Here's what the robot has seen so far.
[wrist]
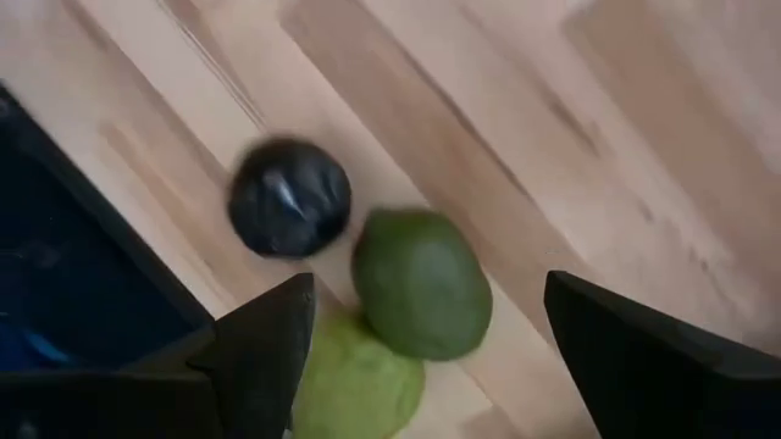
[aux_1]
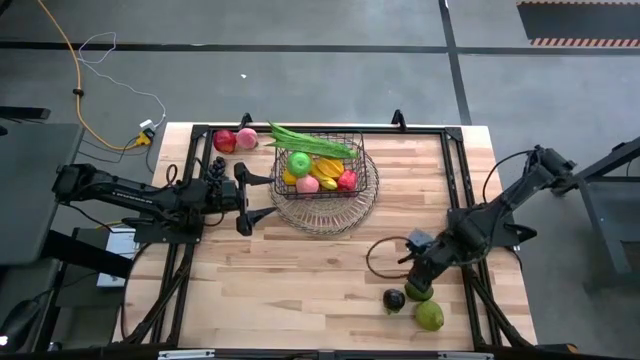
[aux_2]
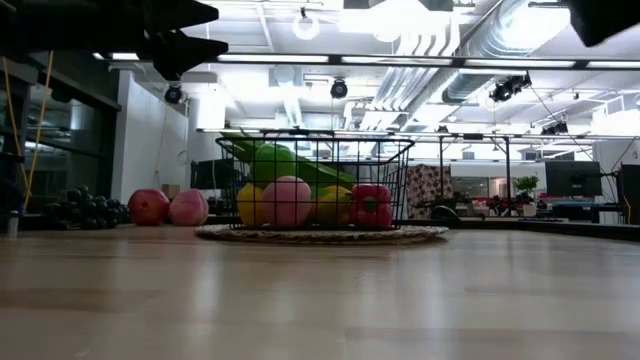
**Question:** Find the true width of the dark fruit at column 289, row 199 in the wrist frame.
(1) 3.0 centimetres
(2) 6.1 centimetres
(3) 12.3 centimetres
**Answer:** 2

